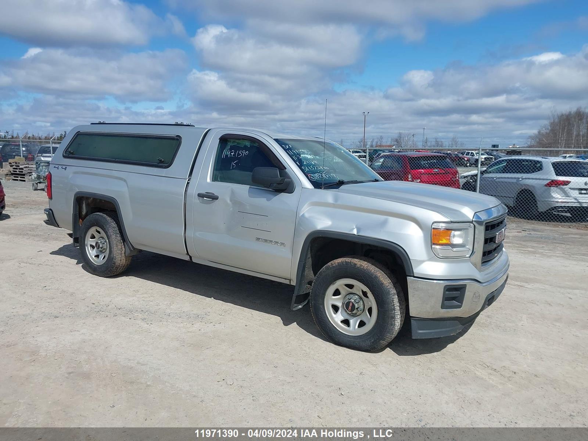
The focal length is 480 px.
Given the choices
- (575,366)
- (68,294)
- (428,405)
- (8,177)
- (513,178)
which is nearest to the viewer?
(428,405)

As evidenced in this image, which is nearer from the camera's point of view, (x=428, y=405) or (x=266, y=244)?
(x=428, y=405)

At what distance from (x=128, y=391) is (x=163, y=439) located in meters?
0.69

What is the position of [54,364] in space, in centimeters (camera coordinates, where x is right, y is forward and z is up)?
(-200, 400, -120)

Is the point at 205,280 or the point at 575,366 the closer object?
the point at 575,366

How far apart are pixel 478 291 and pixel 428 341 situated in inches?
37.2

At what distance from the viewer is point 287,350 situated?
438 centimetres

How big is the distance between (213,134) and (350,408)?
11.0 feet

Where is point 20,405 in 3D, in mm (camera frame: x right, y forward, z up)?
(-1927, 3369, -1308)

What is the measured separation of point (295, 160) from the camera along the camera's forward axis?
194 inches

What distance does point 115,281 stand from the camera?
6.36m

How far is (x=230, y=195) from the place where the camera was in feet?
16.6

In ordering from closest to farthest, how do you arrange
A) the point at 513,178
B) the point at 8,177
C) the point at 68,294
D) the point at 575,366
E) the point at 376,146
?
1. the point at 575,366
2. the point at 68,294
3. the point at 513,178
4. the point at 376,146
5. the point at 8,177

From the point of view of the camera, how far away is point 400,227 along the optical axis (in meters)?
4.06

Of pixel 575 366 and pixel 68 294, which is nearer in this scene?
pixel 575 366

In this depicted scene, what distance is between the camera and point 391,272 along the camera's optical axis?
432cm

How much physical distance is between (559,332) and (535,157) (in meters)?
8.57

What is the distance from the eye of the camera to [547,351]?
177 inches

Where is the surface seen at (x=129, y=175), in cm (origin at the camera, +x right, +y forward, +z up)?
(-206, 596, 57)

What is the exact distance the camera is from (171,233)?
5551 millimetres

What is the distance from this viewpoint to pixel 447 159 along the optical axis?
12.9 meters

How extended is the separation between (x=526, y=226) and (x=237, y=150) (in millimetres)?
8991

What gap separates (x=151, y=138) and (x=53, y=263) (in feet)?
9.08
